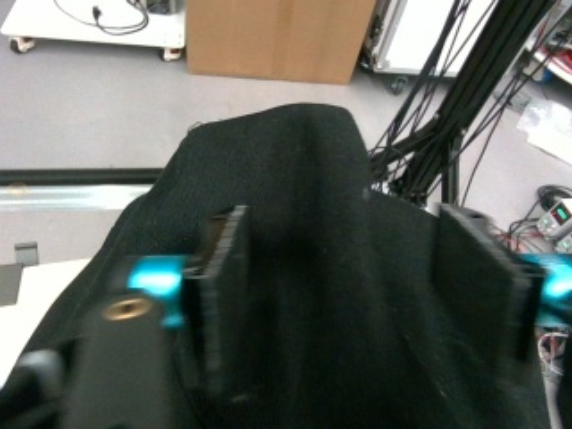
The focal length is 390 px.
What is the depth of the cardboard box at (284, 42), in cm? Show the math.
Physical span ≈ 72.5 cm
Opposite edges: (188, 42), (361, 42)
Span in pixels = 361 − 188 = 173 px
Distance = focal length × physical span ÷ span in pixels = 390 × 72.5 ÷ 173 = 163.4 cm
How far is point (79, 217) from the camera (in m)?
1.167
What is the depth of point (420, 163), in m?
1.279
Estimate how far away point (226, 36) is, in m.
1.574
